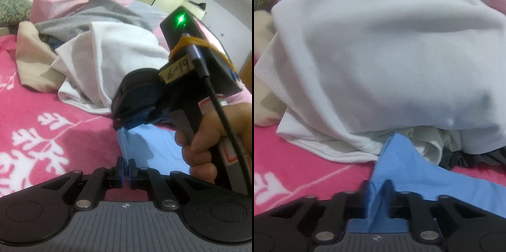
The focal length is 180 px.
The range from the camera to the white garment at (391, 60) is 11 cm.
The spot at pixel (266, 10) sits 23 cm from the camera.
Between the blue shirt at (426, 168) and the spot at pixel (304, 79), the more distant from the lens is the blue shirt at (426, 168).
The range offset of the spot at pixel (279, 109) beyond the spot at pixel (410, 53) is 6 cm.
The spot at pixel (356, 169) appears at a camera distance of 17 cm.
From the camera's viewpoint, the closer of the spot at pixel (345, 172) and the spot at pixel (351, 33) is the spot at pixel (351, 33).
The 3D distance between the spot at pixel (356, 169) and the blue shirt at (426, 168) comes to 7 cm.
